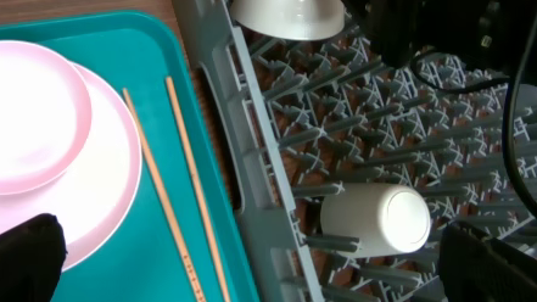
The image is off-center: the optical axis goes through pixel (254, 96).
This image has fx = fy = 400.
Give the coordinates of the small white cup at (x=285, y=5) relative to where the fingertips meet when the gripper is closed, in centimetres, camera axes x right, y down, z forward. (3.1, -11.7, 27.0)
